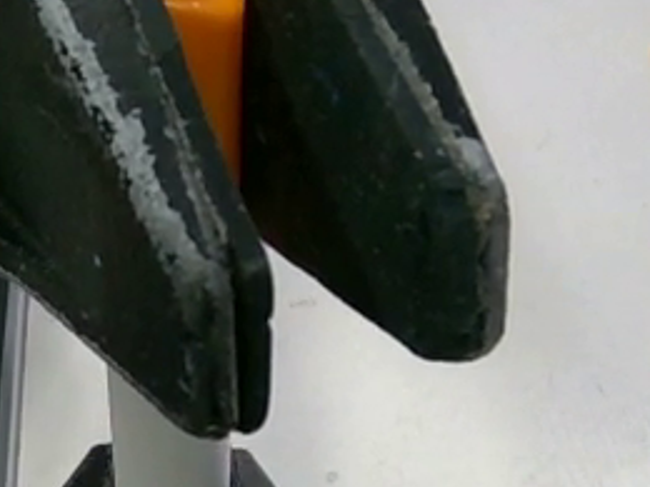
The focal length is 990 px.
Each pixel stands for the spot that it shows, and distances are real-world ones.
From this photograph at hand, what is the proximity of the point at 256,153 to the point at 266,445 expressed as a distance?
357mm

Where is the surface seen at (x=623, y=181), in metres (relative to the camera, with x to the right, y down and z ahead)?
(0.132, -0.027, 0.466)

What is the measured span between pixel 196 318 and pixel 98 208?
0.012 meters

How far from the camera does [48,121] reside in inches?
2.50

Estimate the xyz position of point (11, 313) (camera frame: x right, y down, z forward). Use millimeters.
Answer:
(-168, 37, 511)

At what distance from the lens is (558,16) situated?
553mm

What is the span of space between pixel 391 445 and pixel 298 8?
0.353m

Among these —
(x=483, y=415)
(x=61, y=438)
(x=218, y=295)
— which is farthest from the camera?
(x=61, y=438)

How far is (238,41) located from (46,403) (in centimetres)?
42.8

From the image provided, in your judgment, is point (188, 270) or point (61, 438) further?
point (61, 438)

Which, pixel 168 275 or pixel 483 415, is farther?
pixel 483 415

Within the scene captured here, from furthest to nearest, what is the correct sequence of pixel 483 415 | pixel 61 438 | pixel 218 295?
pixel 61 438 → pixel 483 415 → pixel 218 295

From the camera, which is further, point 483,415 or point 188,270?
point 483,415

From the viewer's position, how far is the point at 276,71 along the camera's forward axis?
71 mm

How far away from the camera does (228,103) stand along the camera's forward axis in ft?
0.242

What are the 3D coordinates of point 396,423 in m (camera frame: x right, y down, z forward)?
(0.029, 0.075, 0.412)

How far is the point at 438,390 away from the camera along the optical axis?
417 mm

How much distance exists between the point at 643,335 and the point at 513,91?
0.164 m

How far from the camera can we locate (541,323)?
1.397 feet

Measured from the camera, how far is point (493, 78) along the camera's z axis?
0.534 meters

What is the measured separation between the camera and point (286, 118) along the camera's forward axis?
71 mm

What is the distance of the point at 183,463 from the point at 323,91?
52 millimetres

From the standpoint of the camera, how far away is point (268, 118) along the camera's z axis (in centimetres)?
7.3
